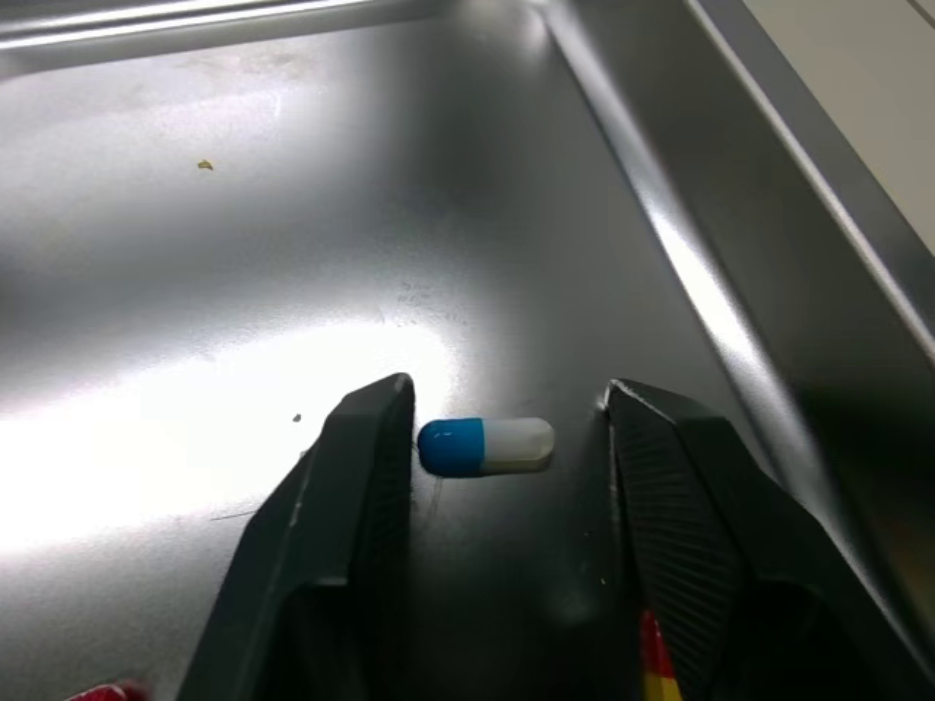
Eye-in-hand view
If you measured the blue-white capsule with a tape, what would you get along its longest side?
Around 2.3 centimeters.

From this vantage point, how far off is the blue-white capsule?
Around 9.7 centimeters.

